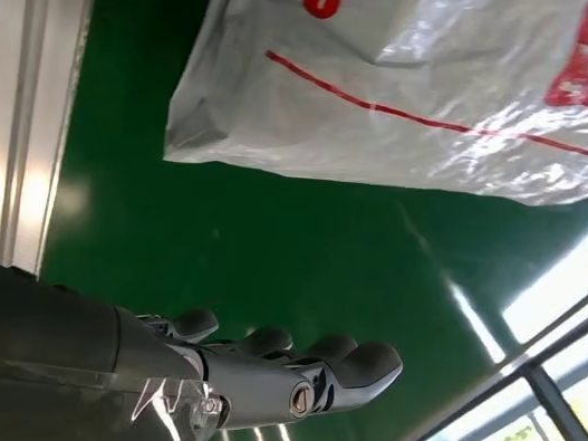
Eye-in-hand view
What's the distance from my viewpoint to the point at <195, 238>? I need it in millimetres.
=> roughly 384 millimetres
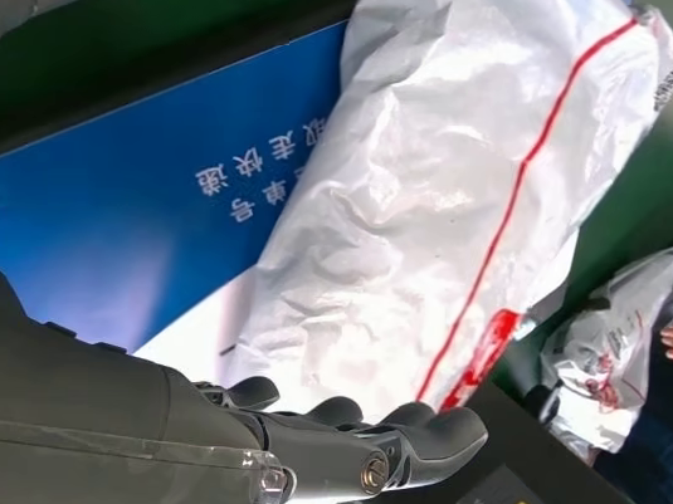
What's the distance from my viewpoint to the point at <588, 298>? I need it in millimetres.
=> roughly 696 millimetres
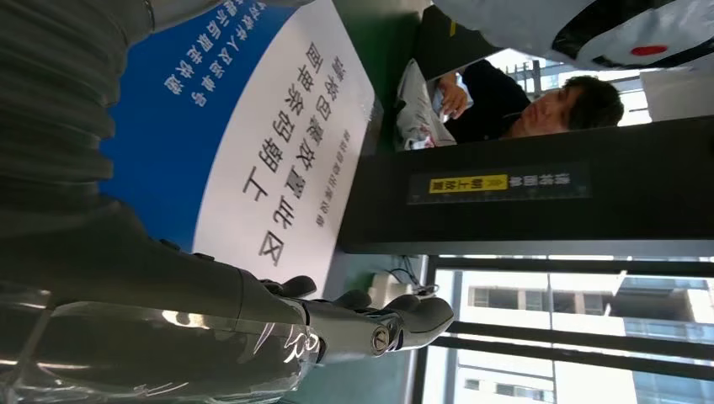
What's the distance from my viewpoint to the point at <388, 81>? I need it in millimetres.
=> roughly 803 millimetres
